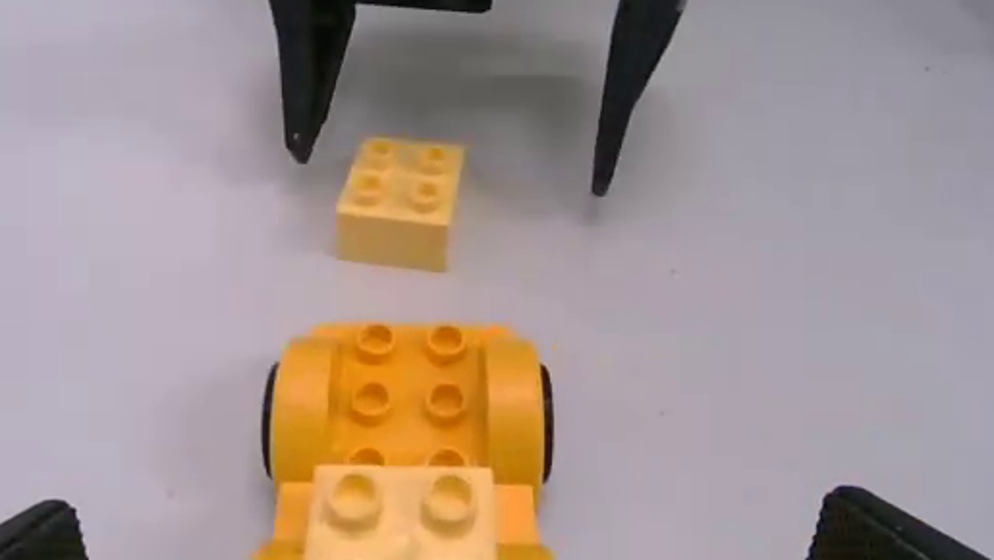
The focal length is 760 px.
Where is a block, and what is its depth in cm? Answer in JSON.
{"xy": [396, 203], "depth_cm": 21.3}
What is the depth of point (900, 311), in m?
0.212
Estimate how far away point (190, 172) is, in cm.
24.7
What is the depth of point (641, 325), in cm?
20.7
